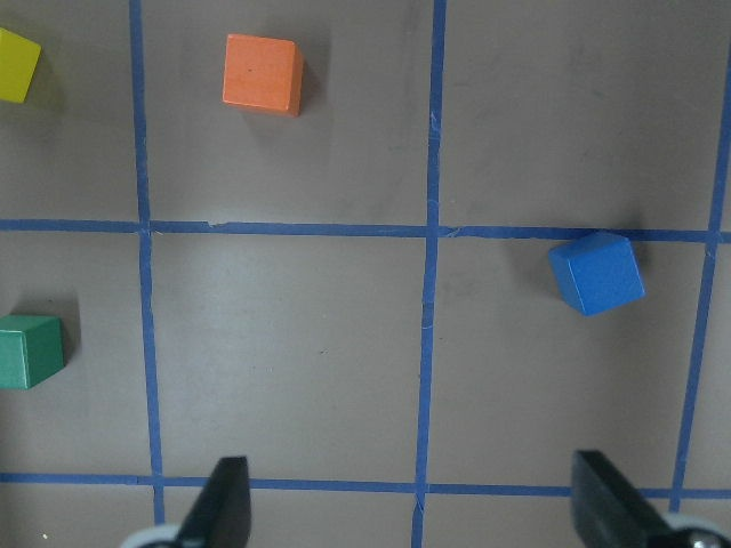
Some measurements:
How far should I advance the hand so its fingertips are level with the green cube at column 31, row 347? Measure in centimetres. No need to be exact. 27 cm more.
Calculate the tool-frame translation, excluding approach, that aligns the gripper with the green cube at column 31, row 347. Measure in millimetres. The gripper should go 286 mm left and 32 mm down.
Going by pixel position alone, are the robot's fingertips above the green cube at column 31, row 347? No.
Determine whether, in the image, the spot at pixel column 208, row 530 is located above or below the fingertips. The spot at pixel column 208, row 530 appears below the fingertips in the image.
